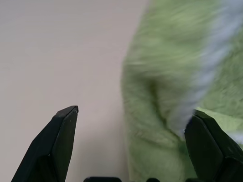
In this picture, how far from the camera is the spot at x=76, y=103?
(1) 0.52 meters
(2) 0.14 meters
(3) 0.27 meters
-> (3) 0.27 meters
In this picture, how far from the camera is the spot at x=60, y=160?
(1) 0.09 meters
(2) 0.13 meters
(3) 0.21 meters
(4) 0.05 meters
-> (1) 0.09 meters
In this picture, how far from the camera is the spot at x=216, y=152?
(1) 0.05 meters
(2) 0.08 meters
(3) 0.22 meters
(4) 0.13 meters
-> (2) 0.08 meters
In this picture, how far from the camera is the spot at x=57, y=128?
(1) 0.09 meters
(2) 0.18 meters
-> (1) 0.09 meters
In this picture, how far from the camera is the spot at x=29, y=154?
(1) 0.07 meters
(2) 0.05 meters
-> (1) 0.07 meters
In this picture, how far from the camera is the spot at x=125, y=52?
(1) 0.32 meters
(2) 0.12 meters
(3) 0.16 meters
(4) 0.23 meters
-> (1) 0.32 meters
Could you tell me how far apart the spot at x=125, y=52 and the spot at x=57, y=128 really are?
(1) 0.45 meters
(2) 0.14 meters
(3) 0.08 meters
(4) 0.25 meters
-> (4) 0.25 meters
